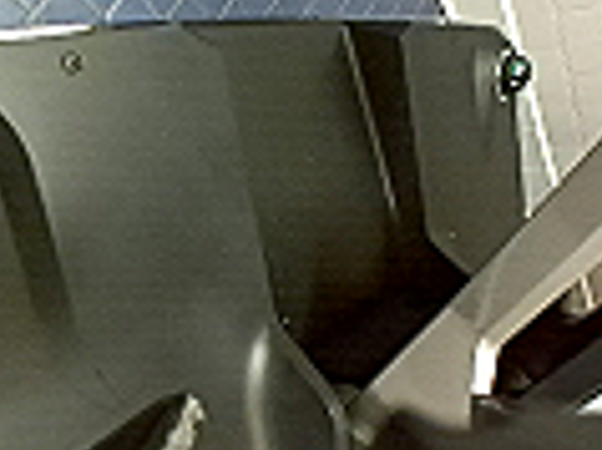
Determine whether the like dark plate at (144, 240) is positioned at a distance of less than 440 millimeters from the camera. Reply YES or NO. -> YES
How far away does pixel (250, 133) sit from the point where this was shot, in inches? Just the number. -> 13.1
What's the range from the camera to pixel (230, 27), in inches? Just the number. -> 13.2
